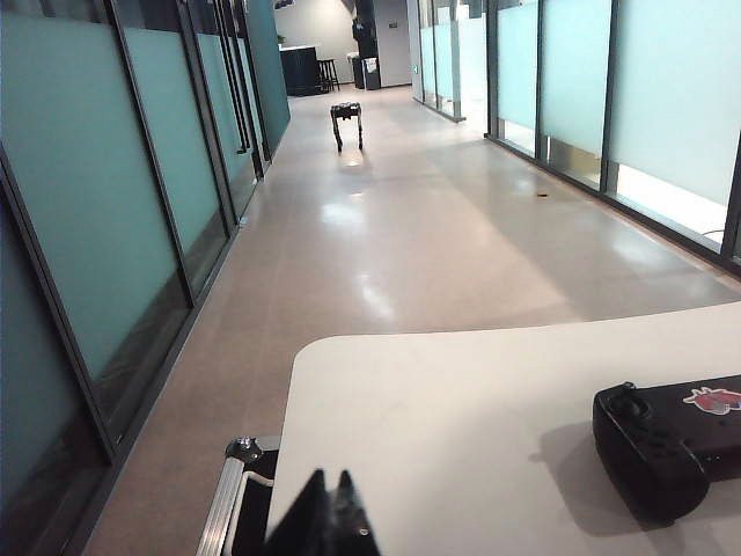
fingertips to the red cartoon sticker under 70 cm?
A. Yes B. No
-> A
